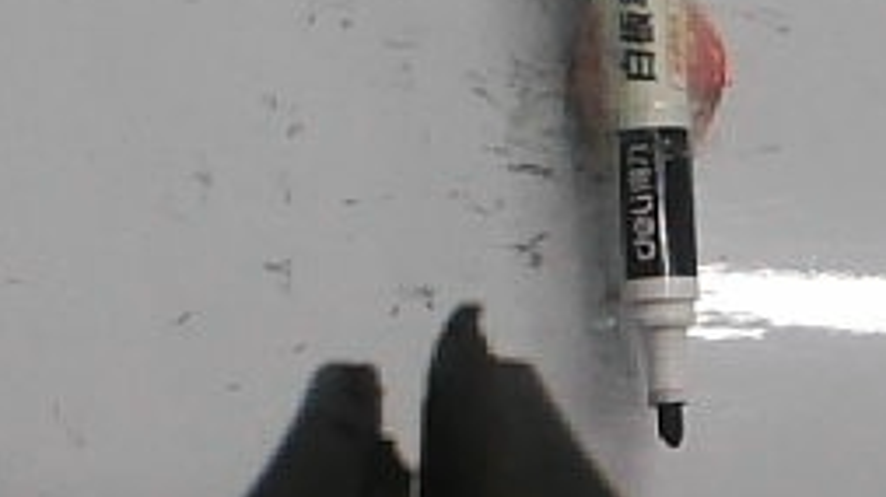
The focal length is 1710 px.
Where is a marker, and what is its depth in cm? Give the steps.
Position in the image: (653, 57)
Opposite edges: (576, 83), (723, 81)
Span in the image = √((723 − 576)² + (83 − 81)²) = 147 px
Actual span ≈ 2.8 cm
Depth = focal length × actual span ÷ span in the image = 1710 × 2.8 ÷ 147 = 32.6 cm
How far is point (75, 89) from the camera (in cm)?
35.0
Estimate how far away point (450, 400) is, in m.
0.118
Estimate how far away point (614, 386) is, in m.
0.338
